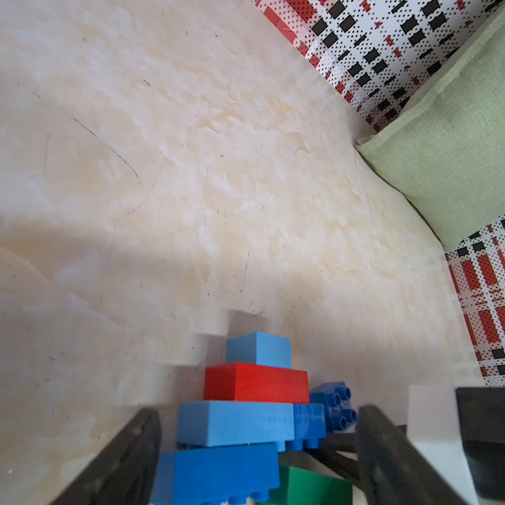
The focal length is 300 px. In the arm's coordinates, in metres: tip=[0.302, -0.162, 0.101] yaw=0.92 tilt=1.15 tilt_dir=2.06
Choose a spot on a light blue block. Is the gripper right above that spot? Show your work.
Light blue block: pixel (215, 423)
Spot straight below the gripper: (137, 427)
Error right in the picture ≈ 0.027 m
Error up in the picture ≈ 0.002 m
Picture right, in the arm's axes = (cos(yaw), sin(yaw)) = (cos(0.92), sin(0.92)) = (0.606, 0.796)
Picture up, in the arm's axes = (-sin(yaw), cos(yaw)) = (-0.796, 0.606)
Move = error right * picture right + error up * picture up = 0.027 * (0.606, 0.796) + 0.002 * (-0.796, 0.606) = (0.015, 0.023) m
New position = tip + move = (0.302, -0.162) + (0.015, 0.023) = (0.317, -0.139) m
Length of the move = sqrt(0.015^2 + 0.023^2) = 0.027 m
Lined up (within 0.02 m)? 0.027 >= 0.02, so no
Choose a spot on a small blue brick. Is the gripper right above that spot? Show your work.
Small blue brick: pixel (263, 349)
Spot straight below the gripper: (137, 427)
Error right in the picture ≈ 0.061 m
Error up in the picture ≈ 0.041 m
Picture right, in the arm's axes = (cos(yaw), sin(yaw)) = (cos(0.92), sin(0.92)) = (0.606, 0.796)
Picture up, in the arm's axes = (-sin(yaw), cos(yaw)) = (-0.796, 0.606)
Move = error right * picture right + error up * picture up = 0.061 * (0.606, 0.796) + 0.041 * (-0.796, 0.606) = (0.004, 0.073) m
New position = tip + move = (0.302, -0.162) + (0.004, 0.073) = (0.306, -0.089) m
Length of the move = sqrt(0.004^2 + 0.073^2) = 0.073 m
Lined up (within 0.02 m)? 0.073 >= 0.02, so no
